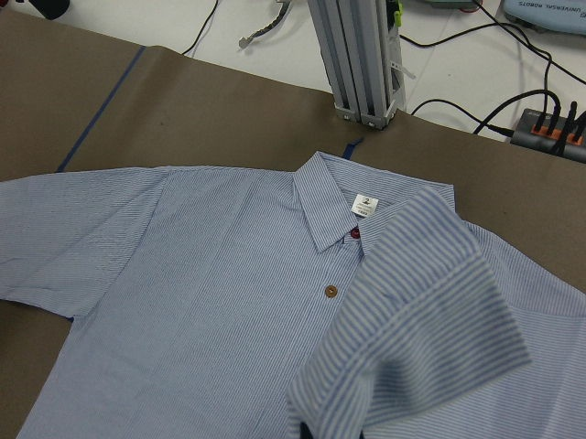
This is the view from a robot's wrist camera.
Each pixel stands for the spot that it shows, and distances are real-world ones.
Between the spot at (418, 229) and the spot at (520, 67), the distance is 22.7 in.
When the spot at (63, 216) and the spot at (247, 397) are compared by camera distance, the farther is the spot at (63, 216).
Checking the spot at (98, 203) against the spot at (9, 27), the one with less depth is the spot at (98, 203).
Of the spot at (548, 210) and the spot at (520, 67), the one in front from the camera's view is the spot at (548, 210).
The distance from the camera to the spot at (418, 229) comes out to 6.1 in.
